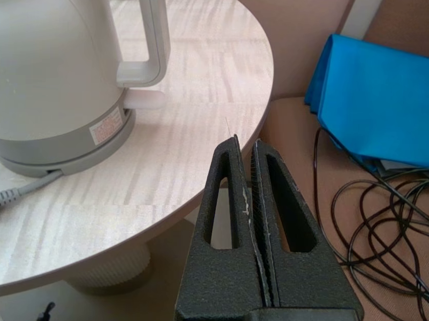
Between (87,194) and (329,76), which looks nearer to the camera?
(87,194)

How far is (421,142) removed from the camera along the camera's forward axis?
63.8cm

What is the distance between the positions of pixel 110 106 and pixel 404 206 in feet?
1.877

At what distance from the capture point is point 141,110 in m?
0.356

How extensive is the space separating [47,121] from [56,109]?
0.043 ft

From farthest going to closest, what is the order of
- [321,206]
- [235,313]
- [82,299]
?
[82,299] → [321,206] → [235,313]

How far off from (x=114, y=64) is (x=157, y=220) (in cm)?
13.4

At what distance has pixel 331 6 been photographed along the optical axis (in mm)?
706

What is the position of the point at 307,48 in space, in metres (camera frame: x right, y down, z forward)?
(0.223, -0.270, 0.789)

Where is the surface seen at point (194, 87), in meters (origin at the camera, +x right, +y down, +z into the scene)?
(-0.023, -0.085, 0.381)

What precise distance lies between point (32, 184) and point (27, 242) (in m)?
0.053

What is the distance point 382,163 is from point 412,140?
0.073 metres

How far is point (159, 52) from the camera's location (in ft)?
0.860

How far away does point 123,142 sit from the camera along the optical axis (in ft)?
1.075

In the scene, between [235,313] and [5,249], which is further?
[5,249]

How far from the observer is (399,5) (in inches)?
25.25

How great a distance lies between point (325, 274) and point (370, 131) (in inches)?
25.13

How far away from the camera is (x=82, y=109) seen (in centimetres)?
26.3

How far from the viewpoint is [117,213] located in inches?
11.00

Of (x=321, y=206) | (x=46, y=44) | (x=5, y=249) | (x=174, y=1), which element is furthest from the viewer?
(x=321, y=206)

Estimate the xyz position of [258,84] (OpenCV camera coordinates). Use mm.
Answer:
(50, -88, 382)

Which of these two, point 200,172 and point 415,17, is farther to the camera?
point 415,17

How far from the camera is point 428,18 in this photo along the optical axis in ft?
2.104
